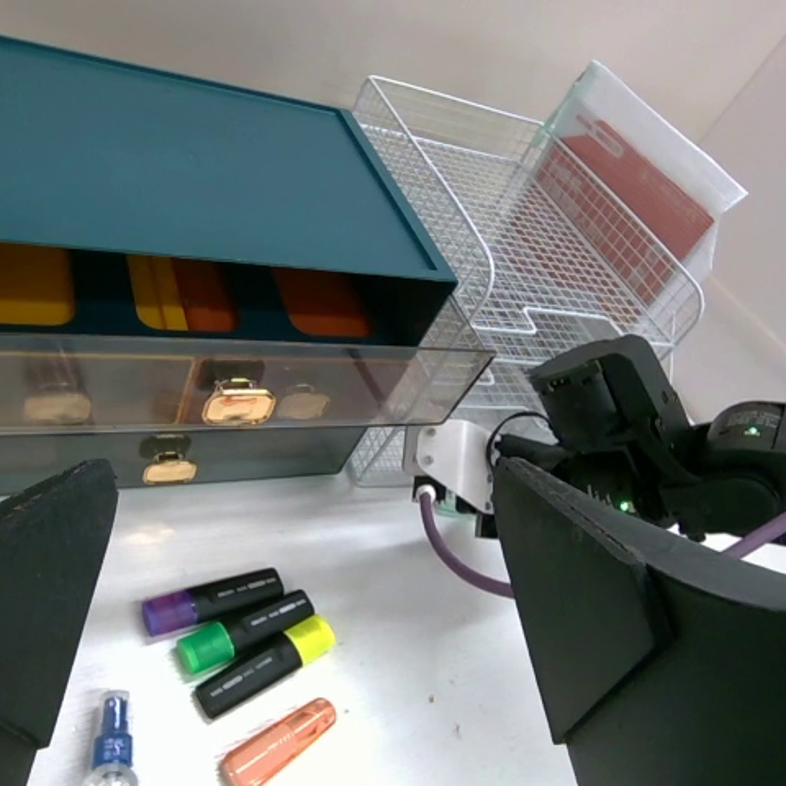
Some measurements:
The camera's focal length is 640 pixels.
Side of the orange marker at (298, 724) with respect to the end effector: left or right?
Left.
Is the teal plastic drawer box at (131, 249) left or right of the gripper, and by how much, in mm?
Left 94 millimeters.
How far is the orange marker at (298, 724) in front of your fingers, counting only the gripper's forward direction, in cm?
Roughly 1.8 centimeters.
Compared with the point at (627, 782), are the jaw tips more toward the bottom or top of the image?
Top.
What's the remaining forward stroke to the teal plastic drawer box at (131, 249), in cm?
Roughly 19.3 centimeters.
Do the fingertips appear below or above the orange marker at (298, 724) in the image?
Above.
